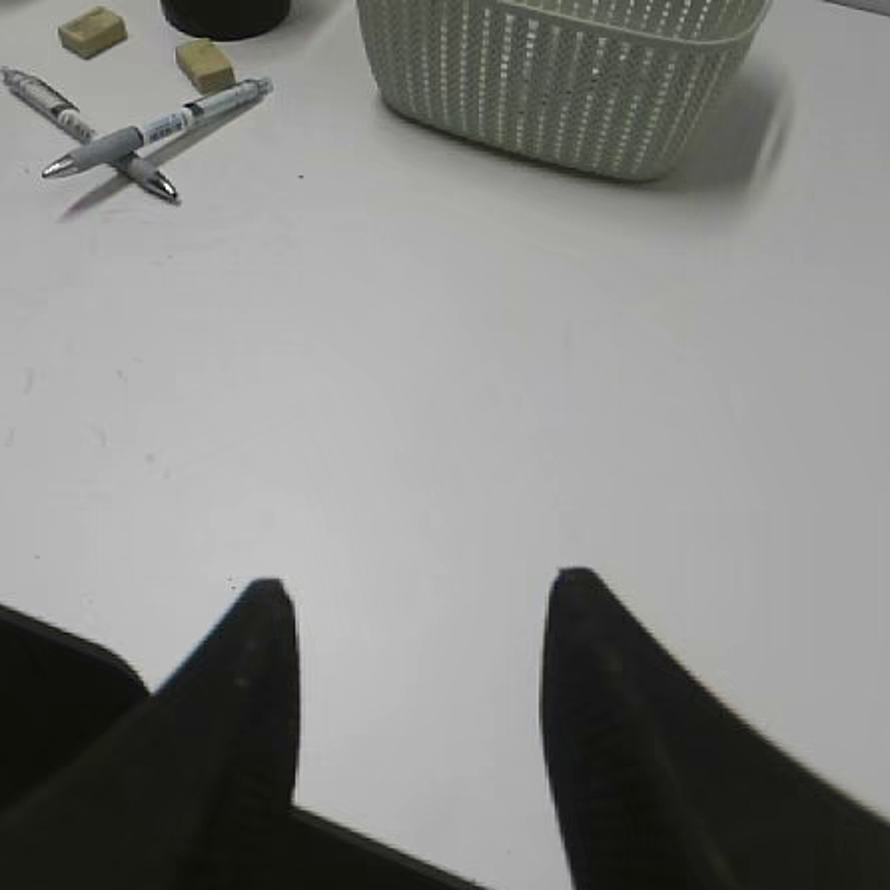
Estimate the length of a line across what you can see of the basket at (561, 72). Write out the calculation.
Real size ≈ 18.1 cm
Edges: (380, 90), (725, 90)
Apparent size = 725 - 380 = 345 px
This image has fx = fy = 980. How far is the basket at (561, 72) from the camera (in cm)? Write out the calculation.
Distance from the camera = focal length · real size / apparent size = 980 · 18.1 / 345 = 51.4 cm
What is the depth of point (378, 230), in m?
0.495
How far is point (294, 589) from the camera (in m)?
0.375
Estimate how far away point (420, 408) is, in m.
0.428
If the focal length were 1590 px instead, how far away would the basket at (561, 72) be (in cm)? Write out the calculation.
Distance from the camera = focal length · real size / apparent size = 1590 · 18.1 / 345 = 83.4 cm
